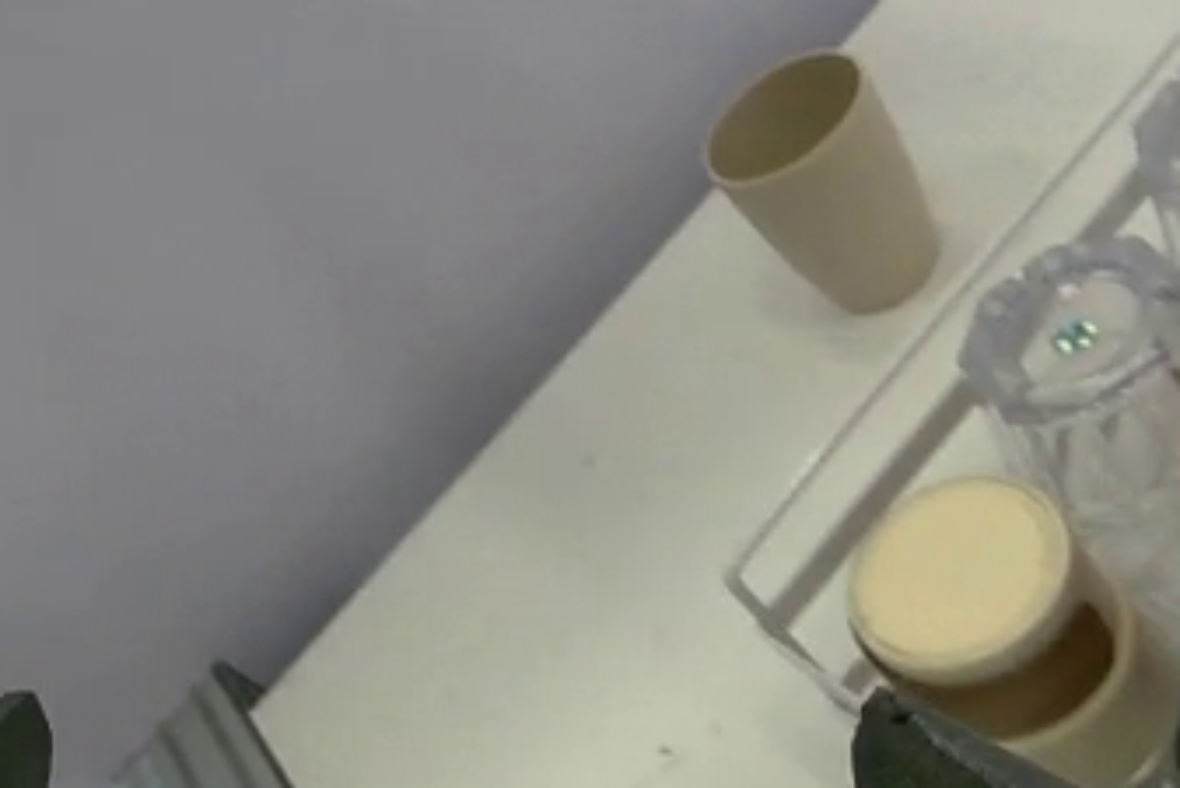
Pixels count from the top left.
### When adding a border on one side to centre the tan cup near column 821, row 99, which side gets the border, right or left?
right

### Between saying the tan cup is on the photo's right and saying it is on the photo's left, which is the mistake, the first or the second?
the second

